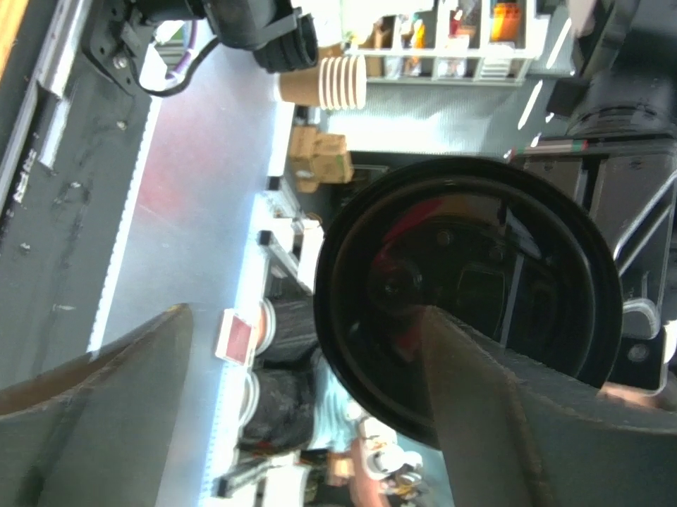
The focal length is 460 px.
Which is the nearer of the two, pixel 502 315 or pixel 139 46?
pixel 502 315

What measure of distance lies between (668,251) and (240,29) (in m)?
0.35

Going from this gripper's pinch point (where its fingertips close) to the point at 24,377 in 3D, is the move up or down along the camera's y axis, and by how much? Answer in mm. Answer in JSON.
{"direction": "down", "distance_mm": 73}

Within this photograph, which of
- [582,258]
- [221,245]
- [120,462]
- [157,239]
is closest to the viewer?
[120,462]

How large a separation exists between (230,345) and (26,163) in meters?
0.46

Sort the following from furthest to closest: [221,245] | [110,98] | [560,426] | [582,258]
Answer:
1. [221,245]
2. [110,98]
3. [582,258]
4. [560,426]

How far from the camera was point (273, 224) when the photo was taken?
2.862ft

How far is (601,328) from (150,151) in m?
0.45

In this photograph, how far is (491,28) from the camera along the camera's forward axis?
4.09 meters

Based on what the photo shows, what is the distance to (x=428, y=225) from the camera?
160 millimetres

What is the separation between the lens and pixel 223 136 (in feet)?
2.11

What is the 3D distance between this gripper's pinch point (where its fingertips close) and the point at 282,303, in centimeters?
79.3

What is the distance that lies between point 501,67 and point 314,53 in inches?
151.73

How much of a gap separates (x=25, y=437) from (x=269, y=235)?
30.69 inches

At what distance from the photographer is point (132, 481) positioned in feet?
0.31

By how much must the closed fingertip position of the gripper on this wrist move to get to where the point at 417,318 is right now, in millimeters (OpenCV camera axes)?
(38, 2, 12)

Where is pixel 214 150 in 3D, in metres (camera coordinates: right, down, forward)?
(-0.170, -0.141, 0.615)

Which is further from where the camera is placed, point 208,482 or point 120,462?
point 208,482

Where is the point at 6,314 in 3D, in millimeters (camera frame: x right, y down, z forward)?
(-236, 43, 308)

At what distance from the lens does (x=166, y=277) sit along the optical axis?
20.35 inches

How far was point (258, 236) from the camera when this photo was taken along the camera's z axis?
815 millimetres

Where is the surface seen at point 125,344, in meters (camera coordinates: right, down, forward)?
(-0.049, 0.021, 0.101)

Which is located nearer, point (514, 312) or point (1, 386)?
point (514, 312)

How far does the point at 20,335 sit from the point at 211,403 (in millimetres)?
399

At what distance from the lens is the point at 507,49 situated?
13.215ft

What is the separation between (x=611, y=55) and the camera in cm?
28.0

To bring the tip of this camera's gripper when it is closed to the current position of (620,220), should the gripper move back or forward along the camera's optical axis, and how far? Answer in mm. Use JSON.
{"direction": "forward", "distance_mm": 21}
